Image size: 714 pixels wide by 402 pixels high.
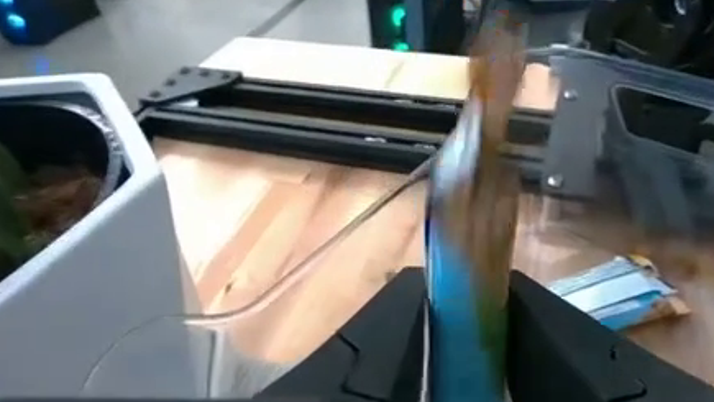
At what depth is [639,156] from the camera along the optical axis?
280 mm

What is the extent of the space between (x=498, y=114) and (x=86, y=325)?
0.117 metres

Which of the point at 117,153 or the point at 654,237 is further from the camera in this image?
the point at 654,237

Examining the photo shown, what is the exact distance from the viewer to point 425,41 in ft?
5.244

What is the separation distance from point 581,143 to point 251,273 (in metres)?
0.204

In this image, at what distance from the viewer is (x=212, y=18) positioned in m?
3.101

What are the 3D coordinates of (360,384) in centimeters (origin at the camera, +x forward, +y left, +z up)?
(6.2, -0.1, -2.1)

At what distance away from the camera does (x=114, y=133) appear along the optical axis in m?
0.174

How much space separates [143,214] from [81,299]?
0.026 m

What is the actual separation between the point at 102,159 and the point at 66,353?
6.4cm

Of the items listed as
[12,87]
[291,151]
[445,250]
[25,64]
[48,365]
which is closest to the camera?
[445,250]

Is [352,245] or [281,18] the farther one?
[281,18]

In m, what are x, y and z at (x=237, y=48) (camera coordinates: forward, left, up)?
(0.539, 0.115, 0.150)

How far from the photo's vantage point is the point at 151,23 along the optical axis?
10.297ft

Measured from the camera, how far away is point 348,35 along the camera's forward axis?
8.997 feet

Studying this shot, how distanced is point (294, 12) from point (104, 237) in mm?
3116

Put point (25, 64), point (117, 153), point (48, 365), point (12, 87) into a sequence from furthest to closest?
point (25, 64) > point (12, 87) > point (117, 153) > point (48, 365)

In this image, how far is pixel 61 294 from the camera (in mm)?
135

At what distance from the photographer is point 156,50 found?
9.304 ft

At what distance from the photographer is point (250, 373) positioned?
10.05 inches

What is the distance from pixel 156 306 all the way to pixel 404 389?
12.0 centimetres

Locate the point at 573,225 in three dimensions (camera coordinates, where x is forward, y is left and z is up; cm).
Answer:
(30.6, -13.0, -1.5)

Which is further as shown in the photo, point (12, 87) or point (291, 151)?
point (291, 151)
